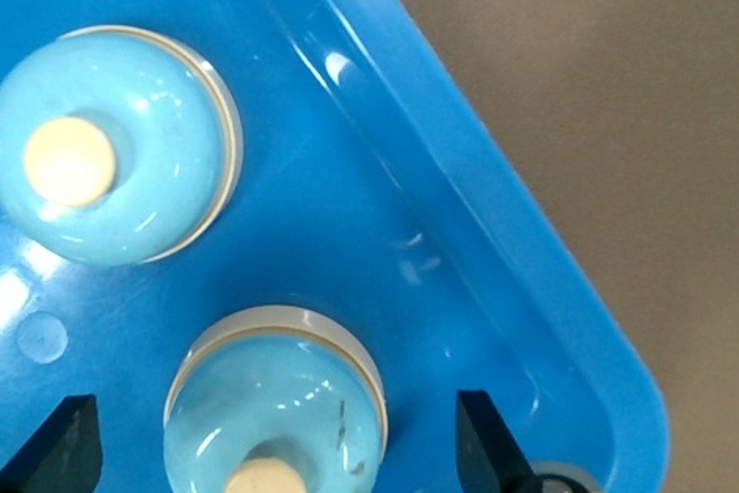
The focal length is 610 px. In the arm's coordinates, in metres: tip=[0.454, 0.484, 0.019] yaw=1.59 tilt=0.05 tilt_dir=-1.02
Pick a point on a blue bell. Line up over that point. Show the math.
Blue bell: at (275, 435)
Spot straight below the gripper: (277, 404)
Gap right in the image: about 0.001 m
Gap up in the image: about 0.000 m
Image right, in the arm's axes = (cos(yaw), sin(yaw)) = (cos(1.59), sin(1.59)) = (-0.019, 1.000)
Image up, in the arm's axes = (-sin(yaw), cos(yaw)) = (-1.000, -0.019)
Move = gap right * image right + gap up * image up = 0.001 * (-0.019, 1.000) + 0.000 * (-1.000, -0.019) = (0.000, 0.001) m
New position = tip + move = (0.454, 0.484) + (0.000, 0.001) = (0.454, 0.485) m
Distance to move = sqrt(0.000^2 + 0.001^2) = 0.001 m
Already lined up (within 0.02 m)? 0.001 < 0.02, so yes
